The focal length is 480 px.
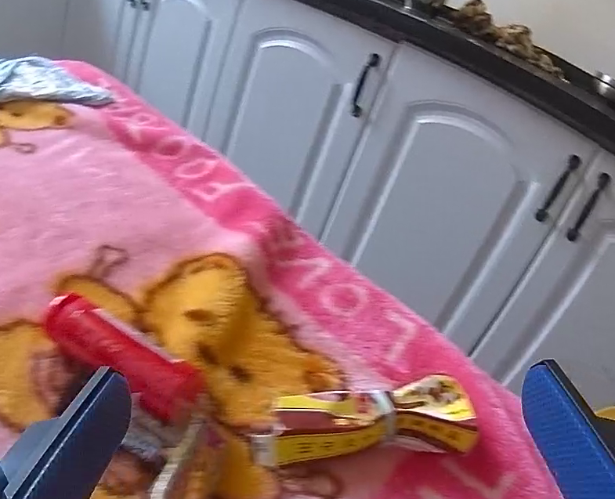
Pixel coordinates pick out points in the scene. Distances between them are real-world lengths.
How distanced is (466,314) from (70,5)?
1578 millimetres

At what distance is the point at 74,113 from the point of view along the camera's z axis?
1.532ft

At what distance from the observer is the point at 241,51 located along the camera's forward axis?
1.015 m

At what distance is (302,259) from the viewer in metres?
0.393

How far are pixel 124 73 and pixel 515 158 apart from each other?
112.0 cm

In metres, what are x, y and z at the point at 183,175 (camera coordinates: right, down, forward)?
(-0.117, -0.069, 0.442)

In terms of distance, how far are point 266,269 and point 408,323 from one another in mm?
116

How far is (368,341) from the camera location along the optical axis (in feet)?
1.106

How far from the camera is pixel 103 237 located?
1.091ft

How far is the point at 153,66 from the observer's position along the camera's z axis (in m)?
1.211

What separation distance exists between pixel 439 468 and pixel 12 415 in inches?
9.48

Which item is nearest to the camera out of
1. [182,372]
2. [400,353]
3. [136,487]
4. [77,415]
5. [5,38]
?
[77,415]

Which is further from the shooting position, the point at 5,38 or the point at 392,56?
the point at 5,38

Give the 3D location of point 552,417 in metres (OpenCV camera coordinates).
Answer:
(0.055, 0.039, 0.095)

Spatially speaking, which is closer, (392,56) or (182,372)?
(182,372)

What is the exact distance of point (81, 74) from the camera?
0.565m

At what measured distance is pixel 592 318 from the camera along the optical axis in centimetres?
73.0

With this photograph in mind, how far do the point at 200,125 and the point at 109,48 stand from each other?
0.490 m

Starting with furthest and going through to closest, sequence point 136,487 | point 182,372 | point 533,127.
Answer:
point 533,127 > point 182,372 > point 136,487

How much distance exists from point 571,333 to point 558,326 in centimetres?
2.9

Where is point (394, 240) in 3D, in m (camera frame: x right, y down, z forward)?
(0.170, -0.017, 0.933)

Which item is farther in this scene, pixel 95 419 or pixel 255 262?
pixel 255 262

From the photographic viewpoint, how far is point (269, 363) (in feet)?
0.964
